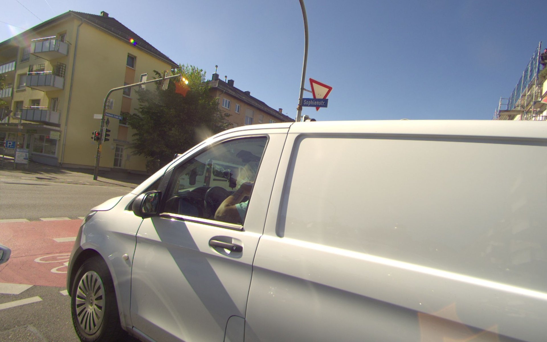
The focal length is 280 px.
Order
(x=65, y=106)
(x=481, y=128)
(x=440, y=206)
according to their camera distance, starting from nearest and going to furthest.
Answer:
(x=481, y=128) < (x=440, y=206) < (x=65, y=106)

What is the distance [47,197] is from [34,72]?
27.4 meters

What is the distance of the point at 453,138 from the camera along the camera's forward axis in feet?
3.38

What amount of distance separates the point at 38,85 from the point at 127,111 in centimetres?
671

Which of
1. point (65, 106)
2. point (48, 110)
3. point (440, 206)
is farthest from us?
point (48, 110)

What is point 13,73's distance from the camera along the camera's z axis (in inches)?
1236

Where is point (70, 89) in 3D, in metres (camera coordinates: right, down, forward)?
(-17.00, -7.13, 23.35)

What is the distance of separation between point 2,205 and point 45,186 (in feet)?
17.2

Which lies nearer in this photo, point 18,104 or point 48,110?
point 48,110

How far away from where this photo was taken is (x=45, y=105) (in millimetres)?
25124

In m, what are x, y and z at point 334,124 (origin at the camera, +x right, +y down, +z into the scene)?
(0.28, -0.24, 1.29)

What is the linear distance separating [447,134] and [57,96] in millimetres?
30364

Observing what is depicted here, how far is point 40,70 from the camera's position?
2329 cm

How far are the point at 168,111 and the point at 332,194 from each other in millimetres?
23339

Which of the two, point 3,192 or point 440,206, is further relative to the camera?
point 3,192

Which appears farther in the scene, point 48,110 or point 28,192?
point 48,110

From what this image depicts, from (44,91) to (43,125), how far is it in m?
2.89

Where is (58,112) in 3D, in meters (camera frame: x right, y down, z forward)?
(-18.06, -5.36, 23.52)

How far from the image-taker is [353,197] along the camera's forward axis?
1.57 meters

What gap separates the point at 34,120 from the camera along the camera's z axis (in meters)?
23.2

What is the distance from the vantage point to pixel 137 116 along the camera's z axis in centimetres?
2769

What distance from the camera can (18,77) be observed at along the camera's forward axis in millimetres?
29717

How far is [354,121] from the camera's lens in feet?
4.38
